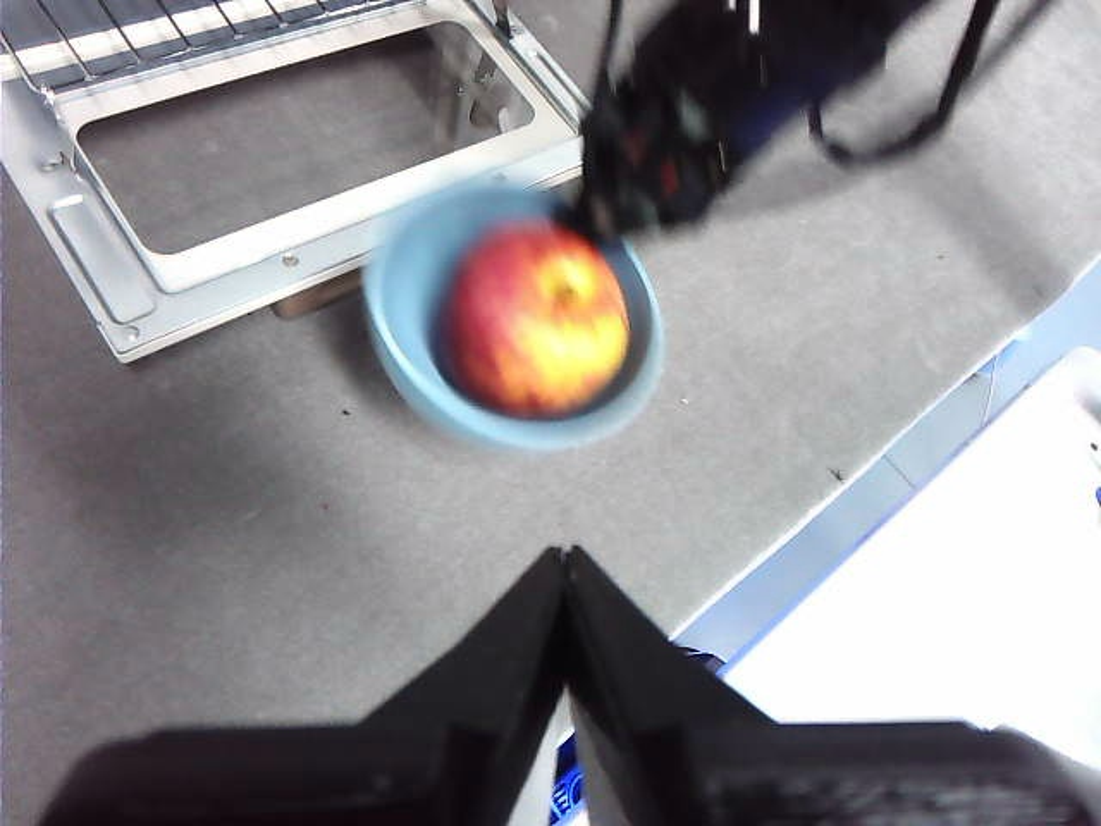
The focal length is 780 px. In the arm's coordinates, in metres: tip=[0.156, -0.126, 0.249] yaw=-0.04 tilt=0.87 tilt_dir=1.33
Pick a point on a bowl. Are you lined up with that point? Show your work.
Bowl: at (405, 345)
Spot straight below the gripper: (434, 747)
Offset right in the picture ≈ -0.031 m
Offset up in the picture ≈ 0.142 m
Picture right, in the arm's axes = (cos(yaw), sin(yaw)) = (cos(-0.04), sin(-0.04)) = (0.999, -0.040)
Picture up, in the arm's axes = (-sin(yaw), cos(yaw)) = (0.040, 0.999)
Move = offset right × picture right + offset up × picture up = -0.031 × (0.999, -0.040) + 0.142 × (0.040, 0.999) = (-0.025, 0.143) m
New position = tip + move = (0.156, -0.126) + (-0.025, 0.143) = (0.131, 0.017) m
Distance to move = √((-0.025)² + 0.143²) = 0.145 m
Lined up (within 0.02 m)? 0.145 ≥ 0.02, so no
